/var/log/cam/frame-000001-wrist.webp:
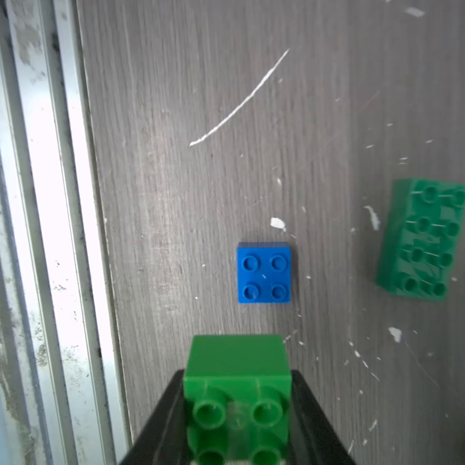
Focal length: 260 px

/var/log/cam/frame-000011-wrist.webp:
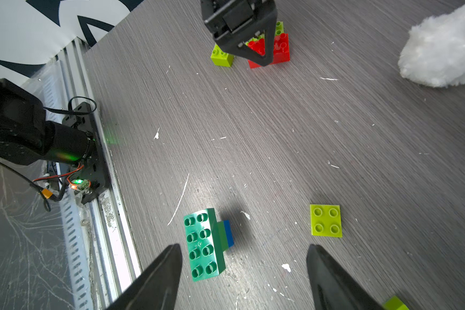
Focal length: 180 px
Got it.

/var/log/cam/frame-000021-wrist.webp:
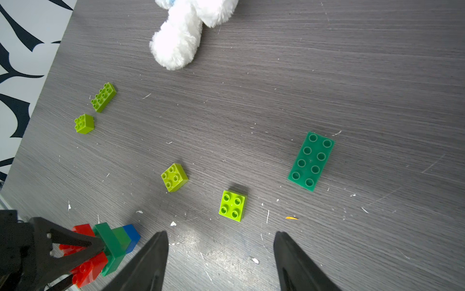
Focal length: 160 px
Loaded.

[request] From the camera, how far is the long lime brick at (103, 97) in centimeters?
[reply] 38.5 cm.
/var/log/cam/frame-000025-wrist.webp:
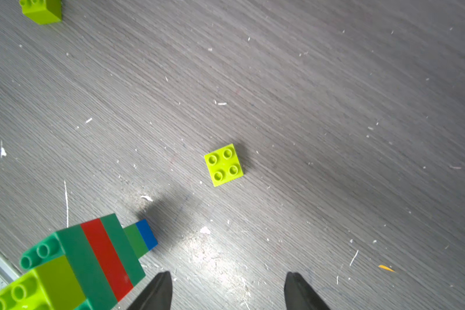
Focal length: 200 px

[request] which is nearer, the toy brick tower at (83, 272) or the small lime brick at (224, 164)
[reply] Pretty sure it's the toy brick tower.
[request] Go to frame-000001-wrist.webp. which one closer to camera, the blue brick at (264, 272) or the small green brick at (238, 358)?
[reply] The small green brick is the nearer one.
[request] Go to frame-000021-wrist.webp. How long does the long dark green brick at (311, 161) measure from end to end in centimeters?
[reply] I'd put the long dark green brick at (311, 161) at 6.4 cm.
